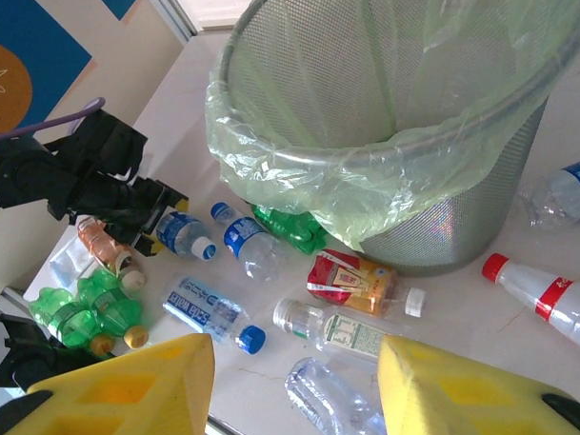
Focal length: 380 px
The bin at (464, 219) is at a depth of 32.2 centimeters.
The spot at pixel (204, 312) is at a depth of 47.6 centimeters.
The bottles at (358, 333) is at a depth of 38.9 centimeters.
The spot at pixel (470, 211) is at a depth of 31.5 centimeters.
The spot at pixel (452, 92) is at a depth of 43.6 centimeters.
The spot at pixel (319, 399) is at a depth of 39.6 centimeters.
